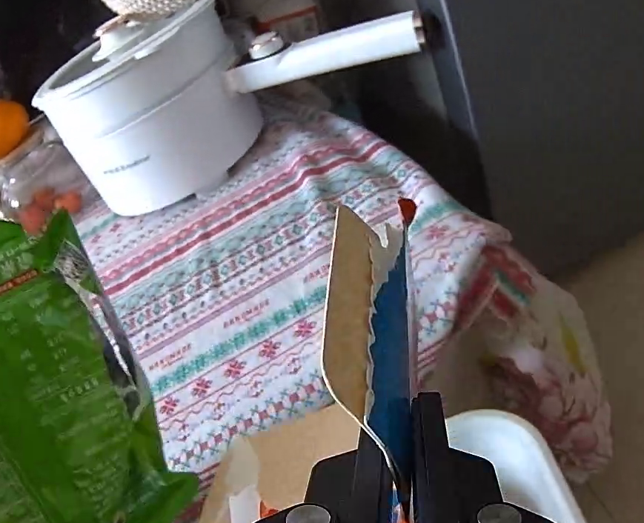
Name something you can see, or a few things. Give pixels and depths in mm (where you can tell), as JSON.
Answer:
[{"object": "white bin", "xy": [519, 451], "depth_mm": 324}, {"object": "torn cardboard box", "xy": [371, 325]}]

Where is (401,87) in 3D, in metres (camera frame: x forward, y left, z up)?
(0.713, -0.103, 0.235)

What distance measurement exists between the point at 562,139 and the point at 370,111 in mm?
414

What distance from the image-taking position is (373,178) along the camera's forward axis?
495mm

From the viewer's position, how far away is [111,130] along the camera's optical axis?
524 millimetres

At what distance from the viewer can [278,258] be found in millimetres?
460

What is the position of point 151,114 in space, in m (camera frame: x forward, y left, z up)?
(0.522, 0.173, 0.144)

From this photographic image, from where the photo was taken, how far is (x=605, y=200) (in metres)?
0.64

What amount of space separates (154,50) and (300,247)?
0.23m

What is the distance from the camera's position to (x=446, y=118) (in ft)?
1.99

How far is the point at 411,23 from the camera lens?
0.48 m

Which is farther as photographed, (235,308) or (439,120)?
(439,120)

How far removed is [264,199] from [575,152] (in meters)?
0.36

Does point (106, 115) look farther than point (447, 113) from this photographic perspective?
No

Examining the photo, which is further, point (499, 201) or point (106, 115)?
point (499, 201)

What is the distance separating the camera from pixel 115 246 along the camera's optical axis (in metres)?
0.60

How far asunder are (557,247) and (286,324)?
425mm

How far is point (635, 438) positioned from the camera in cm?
52.7
